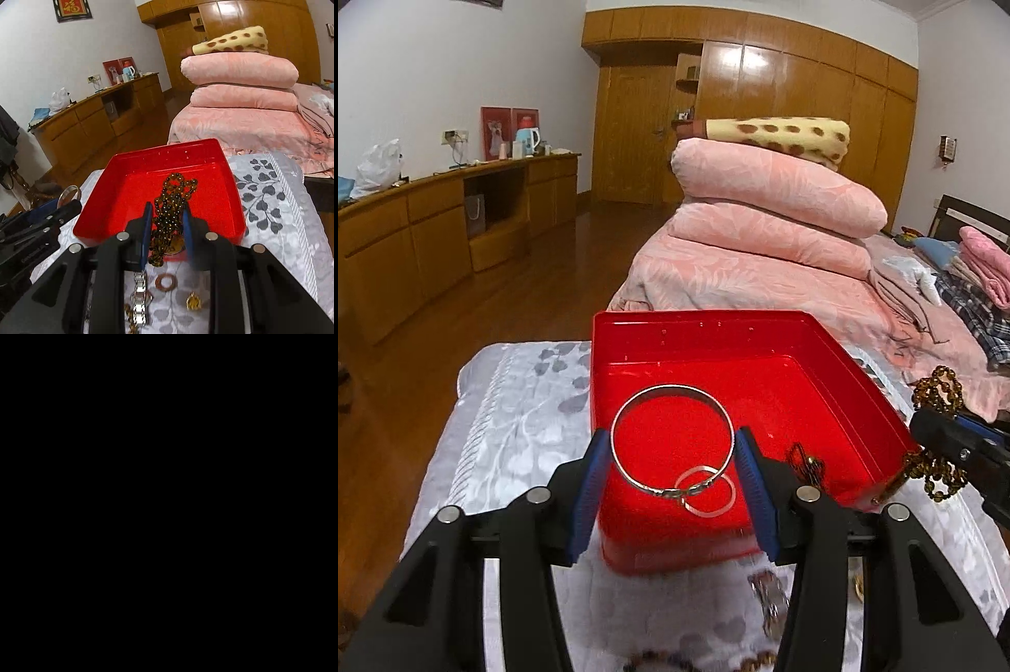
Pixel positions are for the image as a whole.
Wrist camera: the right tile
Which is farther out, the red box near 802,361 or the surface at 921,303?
The surface at 921,303, it's more distant.
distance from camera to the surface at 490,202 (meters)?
1.70 meters.
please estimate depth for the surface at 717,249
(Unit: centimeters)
About 88 centimeters.
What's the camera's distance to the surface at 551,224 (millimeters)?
Approximately 2258 millimeters.
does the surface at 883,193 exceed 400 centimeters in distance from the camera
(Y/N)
N
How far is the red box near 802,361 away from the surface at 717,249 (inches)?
Close to 23 inches.
